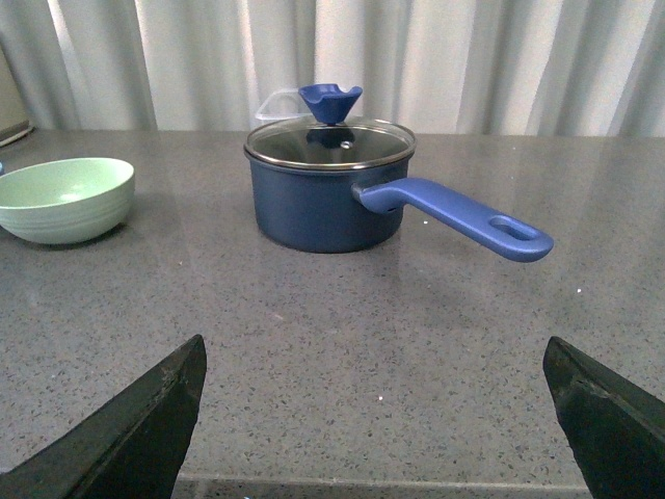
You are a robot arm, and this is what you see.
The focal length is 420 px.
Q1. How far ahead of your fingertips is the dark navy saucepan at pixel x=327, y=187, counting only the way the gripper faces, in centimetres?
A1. 26.0 centimetres in the pointing direction.

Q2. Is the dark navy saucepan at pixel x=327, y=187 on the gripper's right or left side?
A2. I'm going with left.

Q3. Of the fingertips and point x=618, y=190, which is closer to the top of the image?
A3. Point x=618, y=190 is nearer the top of the image than the fingertips.

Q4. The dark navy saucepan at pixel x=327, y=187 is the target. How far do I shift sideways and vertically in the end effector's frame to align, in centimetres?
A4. The gripper should go 1.3 centimetres left and 5.8 centimetres down.

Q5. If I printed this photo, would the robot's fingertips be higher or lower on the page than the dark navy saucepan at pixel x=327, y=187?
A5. The robot's fingertips are lower in the photo.

